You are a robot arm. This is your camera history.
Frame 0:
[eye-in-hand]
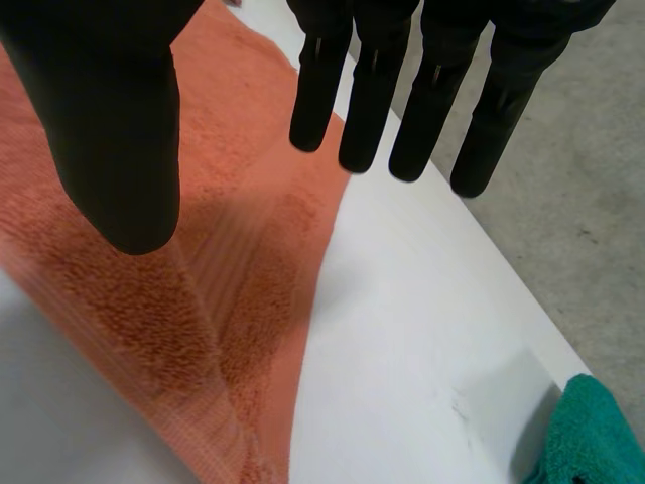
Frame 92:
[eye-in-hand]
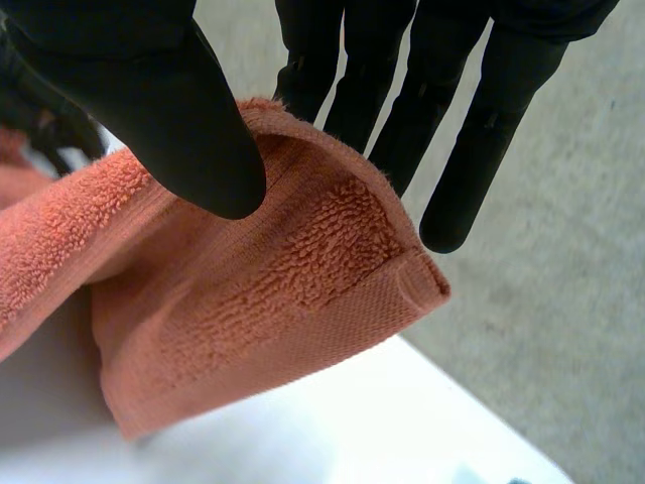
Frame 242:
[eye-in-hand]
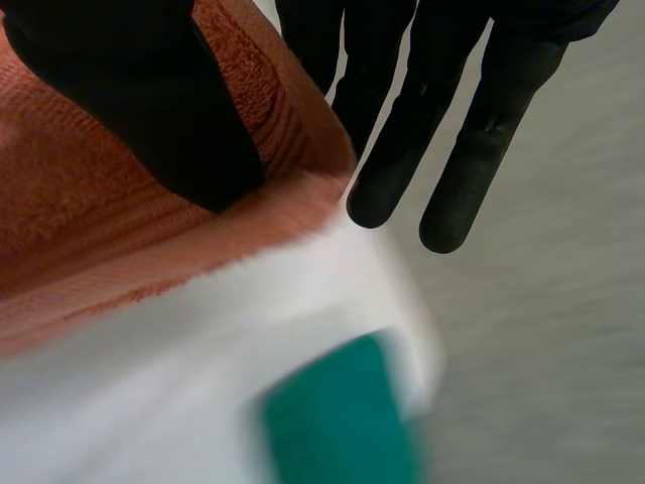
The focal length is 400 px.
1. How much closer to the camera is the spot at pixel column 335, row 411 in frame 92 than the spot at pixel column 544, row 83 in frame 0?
12.0 centimeters
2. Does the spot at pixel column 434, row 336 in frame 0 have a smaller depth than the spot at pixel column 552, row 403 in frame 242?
Yes
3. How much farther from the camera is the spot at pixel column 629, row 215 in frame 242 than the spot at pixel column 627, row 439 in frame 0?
15.0 centimeters
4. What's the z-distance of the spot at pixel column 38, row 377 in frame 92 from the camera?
27.3 centimeters
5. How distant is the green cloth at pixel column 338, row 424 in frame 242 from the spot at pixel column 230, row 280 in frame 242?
15.4 centimeters
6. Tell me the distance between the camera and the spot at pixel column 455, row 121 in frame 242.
54.9 centimeters
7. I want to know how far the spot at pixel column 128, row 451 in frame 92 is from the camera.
27.3 centimeters
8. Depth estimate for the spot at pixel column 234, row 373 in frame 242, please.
33.2 centimeters
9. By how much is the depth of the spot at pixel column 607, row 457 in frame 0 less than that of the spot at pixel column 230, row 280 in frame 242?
10.6 centimeters
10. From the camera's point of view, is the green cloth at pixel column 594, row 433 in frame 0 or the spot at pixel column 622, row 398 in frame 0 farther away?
The spot at pixel column 622, row 398 in frame 0
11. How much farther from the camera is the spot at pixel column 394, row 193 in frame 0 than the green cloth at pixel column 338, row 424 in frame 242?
8.6 centimeters
